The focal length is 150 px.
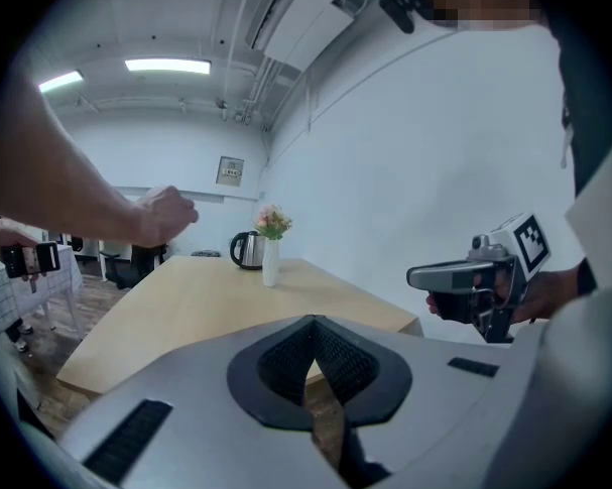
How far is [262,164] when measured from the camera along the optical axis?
2814mm

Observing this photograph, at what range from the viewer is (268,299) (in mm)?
538

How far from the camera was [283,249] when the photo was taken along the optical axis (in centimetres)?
173.2

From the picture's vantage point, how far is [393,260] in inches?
24.14

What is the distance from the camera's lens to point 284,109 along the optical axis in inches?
79.96

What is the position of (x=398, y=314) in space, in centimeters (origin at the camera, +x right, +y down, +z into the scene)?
(35.2, 26.7, 49.8)

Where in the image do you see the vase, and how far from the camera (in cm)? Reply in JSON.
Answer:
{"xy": [271, 264], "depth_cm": 64.1}

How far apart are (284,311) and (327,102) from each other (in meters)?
1.69

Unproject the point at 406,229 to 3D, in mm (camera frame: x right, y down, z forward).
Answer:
(421, -63, 566)

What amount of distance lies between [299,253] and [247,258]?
615mm

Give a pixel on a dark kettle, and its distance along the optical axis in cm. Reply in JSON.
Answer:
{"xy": [249, 249], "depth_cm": 84.7}

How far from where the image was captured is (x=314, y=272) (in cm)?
95.7

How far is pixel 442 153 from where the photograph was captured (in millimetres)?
416

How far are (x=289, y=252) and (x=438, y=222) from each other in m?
1.31

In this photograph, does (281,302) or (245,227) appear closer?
(281,302)

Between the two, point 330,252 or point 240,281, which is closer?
point 240,281

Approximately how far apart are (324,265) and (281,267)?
29.6 cm

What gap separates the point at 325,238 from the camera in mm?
1072

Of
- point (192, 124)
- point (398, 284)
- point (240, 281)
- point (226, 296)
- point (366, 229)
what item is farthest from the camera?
point (192, 124)
